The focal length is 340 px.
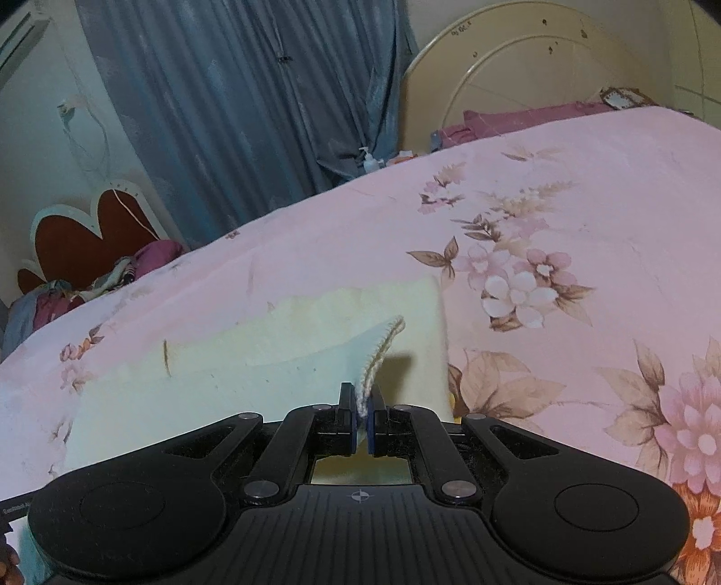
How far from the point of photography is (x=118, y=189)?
127.5 cm

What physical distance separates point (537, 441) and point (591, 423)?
11.3 cm

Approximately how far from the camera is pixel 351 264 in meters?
0.323

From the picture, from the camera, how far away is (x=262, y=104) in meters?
1.144

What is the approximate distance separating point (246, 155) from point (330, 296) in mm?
1296

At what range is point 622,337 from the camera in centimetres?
16.9

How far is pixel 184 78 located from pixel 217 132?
30.7 centimetres

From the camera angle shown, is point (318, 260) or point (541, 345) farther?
point (318, 260)

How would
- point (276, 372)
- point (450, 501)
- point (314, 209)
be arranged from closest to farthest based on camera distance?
1. point (450, 501)
2. point (276, 372)
3. point (314, 209)

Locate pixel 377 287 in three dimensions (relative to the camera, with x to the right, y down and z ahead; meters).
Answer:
(0.013, -0.020, 0.280)

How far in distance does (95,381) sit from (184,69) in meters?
1.358

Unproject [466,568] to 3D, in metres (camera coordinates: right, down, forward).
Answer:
(0.016, 0.039, 0.037)

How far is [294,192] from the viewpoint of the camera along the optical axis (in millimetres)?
1410

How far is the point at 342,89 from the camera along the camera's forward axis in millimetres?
1184

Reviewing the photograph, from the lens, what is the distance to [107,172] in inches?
48.32

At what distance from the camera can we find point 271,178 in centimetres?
137.0

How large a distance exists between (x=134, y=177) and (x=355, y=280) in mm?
1612

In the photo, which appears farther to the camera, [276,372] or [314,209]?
[314,209]

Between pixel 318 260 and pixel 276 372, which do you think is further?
pixel 318 260

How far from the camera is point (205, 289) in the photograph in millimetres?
376

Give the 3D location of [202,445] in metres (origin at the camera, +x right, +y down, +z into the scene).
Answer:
(-0.041, 0.035, 0.075)

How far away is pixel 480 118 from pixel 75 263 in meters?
2.281

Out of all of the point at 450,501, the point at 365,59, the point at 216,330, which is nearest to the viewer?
the point at 450,501
